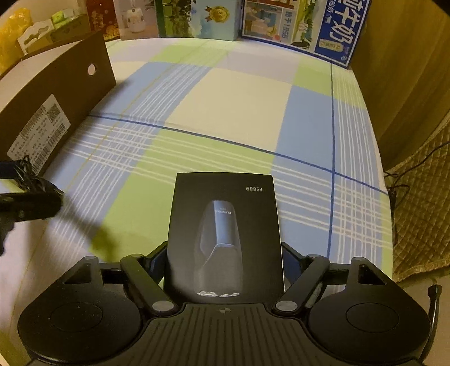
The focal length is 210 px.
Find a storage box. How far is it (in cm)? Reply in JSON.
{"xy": [75, 77], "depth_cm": 21.2}
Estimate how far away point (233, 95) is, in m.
0.29
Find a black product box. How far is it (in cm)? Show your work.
Location: (224, 245)
Edge pixels: (168, 237), (279, 238)
Apparent size = √((279 - 168)² + (238 - 237)²) = 111 px
Actual size ≈ 6.9 cm
Distance from the camera = focal length × actual size / apparent size = 210 × 6.9 / 111 = 13.1 cm
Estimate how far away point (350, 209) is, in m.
0.21
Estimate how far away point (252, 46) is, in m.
0.40
